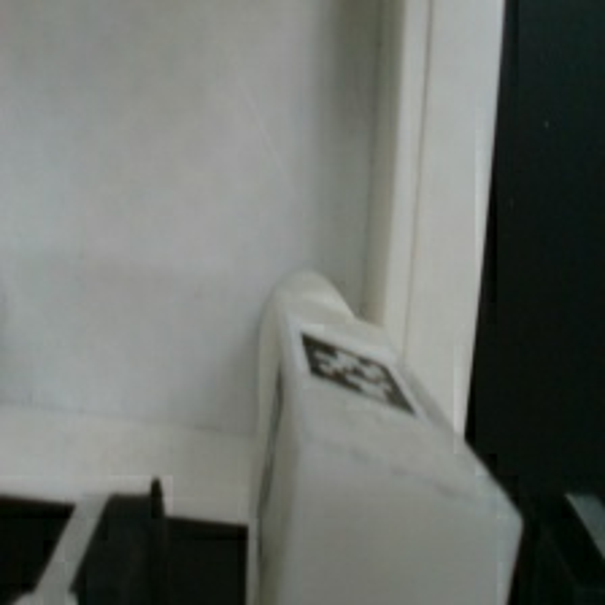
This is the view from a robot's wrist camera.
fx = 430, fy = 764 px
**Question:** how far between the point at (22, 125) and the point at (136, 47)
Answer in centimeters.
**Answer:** Around 3.8 cm, point to point.

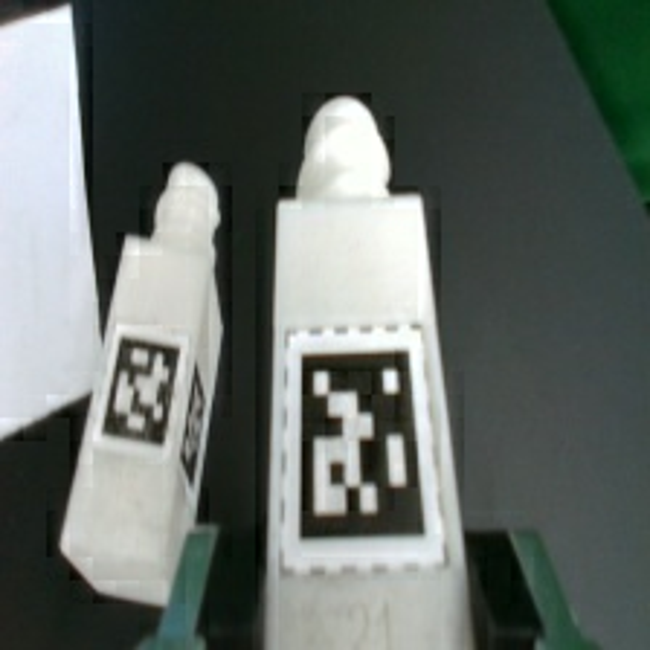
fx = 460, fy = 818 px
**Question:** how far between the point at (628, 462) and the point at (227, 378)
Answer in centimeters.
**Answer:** Around 16.2 cm, point to point.

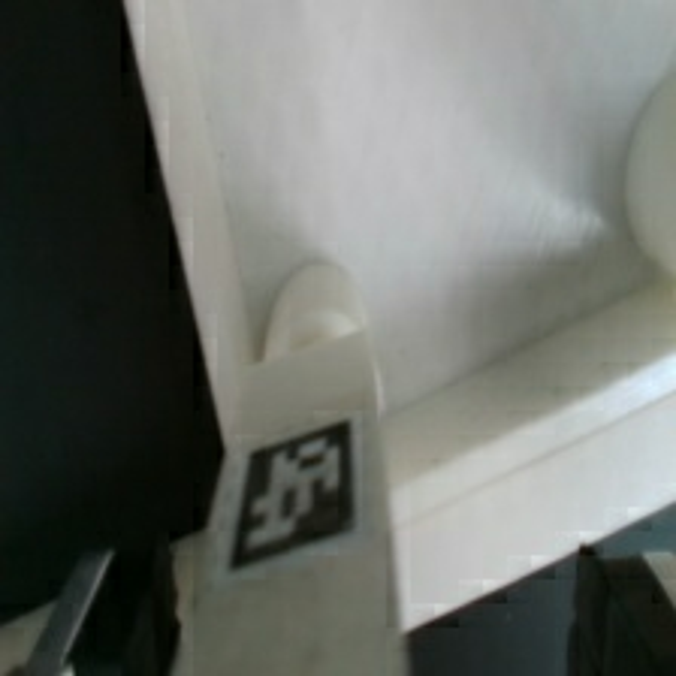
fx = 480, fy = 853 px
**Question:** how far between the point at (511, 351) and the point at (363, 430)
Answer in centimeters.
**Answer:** Around 8.2 cm, point to point.

